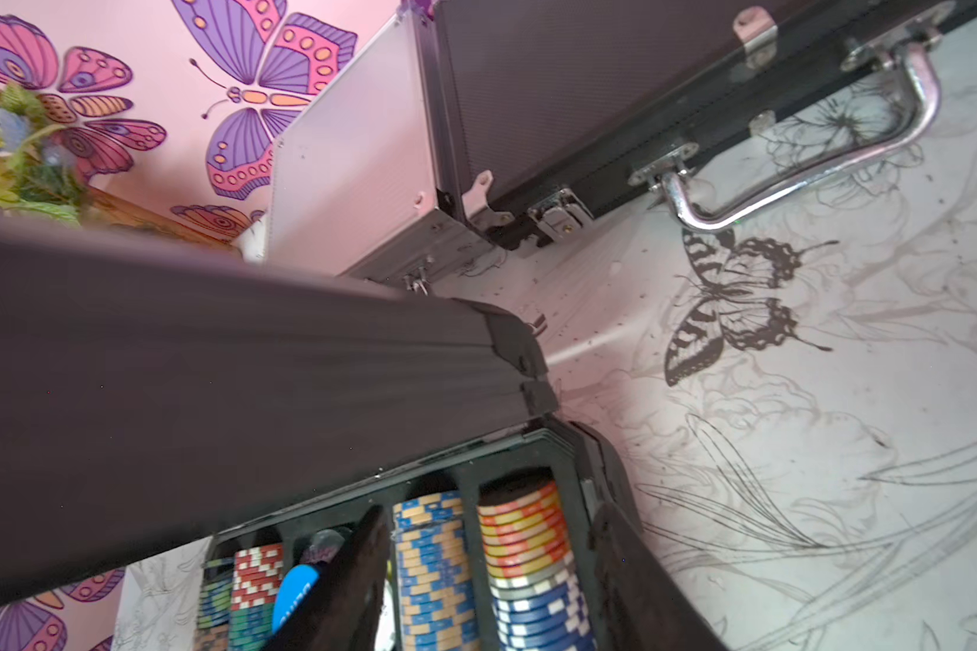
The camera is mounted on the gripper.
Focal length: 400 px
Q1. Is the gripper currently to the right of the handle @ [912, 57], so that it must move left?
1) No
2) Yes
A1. 1

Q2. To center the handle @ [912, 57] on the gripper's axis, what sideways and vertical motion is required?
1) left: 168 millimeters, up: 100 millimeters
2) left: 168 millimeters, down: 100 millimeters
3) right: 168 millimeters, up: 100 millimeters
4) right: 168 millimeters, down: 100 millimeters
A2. 3

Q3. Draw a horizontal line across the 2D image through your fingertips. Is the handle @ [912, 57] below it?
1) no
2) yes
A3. 1

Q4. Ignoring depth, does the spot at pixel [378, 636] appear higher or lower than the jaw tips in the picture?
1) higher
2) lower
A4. 2

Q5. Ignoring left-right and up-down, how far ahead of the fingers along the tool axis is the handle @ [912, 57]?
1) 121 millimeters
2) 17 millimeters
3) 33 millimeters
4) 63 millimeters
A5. 1

